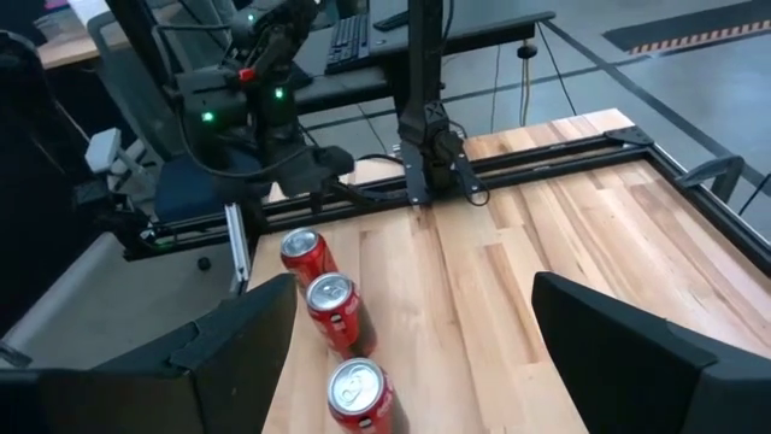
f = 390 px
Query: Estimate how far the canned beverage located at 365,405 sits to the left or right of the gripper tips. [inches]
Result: 1.0 inches left.
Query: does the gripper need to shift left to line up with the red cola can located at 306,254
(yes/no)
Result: Yes.
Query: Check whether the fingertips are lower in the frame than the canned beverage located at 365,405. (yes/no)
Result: No.
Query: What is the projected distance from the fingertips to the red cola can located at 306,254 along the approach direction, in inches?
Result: About 14.7 inches.
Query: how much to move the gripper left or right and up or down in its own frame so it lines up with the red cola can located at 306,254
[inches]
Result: 4.4 inches left, 6.7 inches down.
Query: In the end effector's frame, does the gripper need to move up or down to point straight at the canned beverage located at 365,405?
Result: Down.
